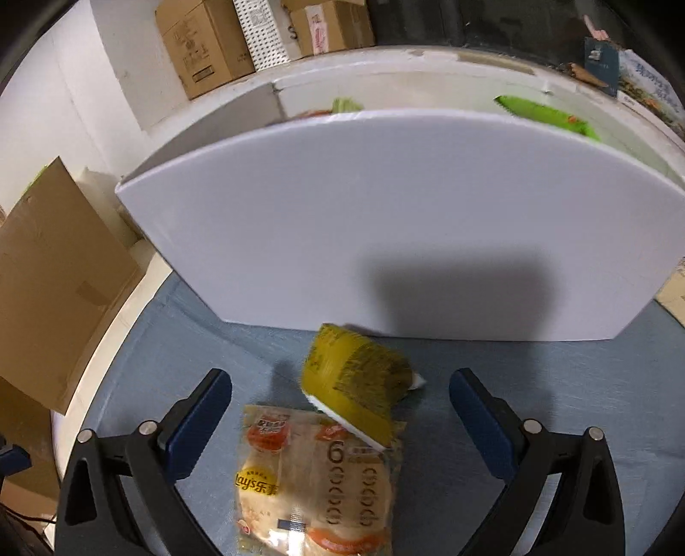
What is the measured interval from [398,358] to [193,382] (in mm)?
136

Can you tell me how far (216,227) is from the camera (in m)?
0.093

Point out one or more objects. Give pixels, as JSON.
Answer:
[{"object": "clear chip packet", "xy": [317, 483]}]

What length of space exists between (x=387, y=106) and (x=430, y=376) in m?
0.232

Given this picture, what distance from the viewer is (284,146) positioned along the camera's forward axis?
0.061 m

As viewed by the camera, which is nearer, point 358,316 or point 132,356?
point 358,316

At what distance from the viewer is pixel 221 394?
0.098 metres

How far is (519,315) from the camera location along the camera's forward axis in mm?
104

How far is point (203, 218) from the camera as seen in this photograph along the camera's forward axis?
0.293 ft

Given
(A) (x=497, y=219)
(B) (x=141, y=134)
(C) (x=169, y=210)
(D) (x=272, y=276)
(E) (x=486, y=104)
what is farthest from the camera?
(B) (x=141, y=134)

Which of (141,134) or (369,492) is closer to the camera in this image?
(369,492)

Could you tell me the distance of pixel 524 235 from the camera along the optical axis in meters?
0.067

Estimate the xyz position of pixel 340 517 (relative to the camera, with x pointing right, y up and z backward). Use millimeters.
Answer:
(1, -94, -82)

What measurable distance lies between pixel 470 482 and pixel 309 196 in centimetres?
14.1

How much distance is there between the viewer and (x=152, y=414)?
0.465 ft

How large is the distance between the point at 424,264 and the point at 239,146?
72 mm

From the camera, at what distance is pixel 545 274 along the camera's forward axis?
7.8 cm

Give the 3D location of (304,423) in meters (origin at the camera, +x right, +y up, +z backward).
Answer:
(-0.016, -0.061, -0.115)
